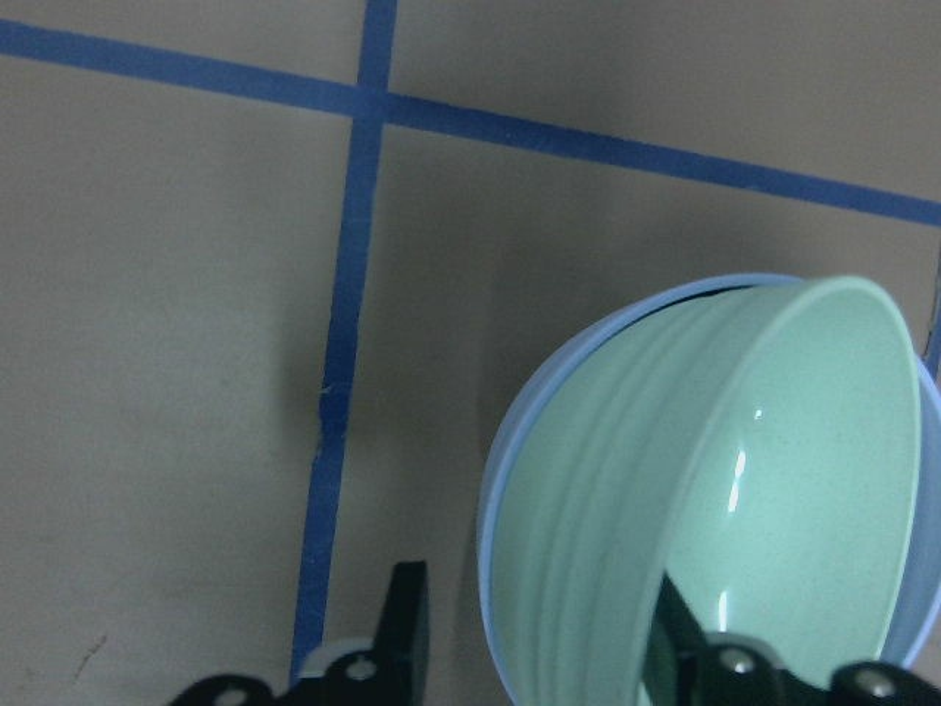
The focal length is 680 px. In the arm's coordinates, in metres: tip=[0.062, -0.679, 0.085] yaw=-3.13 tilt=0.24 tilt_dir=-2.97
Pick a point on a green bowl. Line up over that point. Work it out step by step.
Green bowl: pixel (765, 484)
Where the gripper would land: (525, 598)
Gap right in the image ≈ 0.110 m
Gap up in the image ≈ 0.002 m
Image right, in the arm's axes = (cos(yaw), sin(yaw)) = (cos(-3.13), sin(-3.13)) = (-1.000, -0.012)
Image up, in the arm's axes = (-sin(yaw), cos(yaw)) = (0.012, -1.000)
Move = gap right × image right + gap up × image up = 0.110 × (-1.000, -0.012) + 0.002 × (0.012, -1.000) = (-0.110, -0.003) m
Target = tip + move = (0.062, -0.679) + (-0.110, -0.003) = (-0.048, -0.682) m
Length of the move = √((-0.110)² + (-0.003)²) = 0.110 m
Lined up to begin with (within 0.02 m)? 0.110 ≥ 0.02, so no
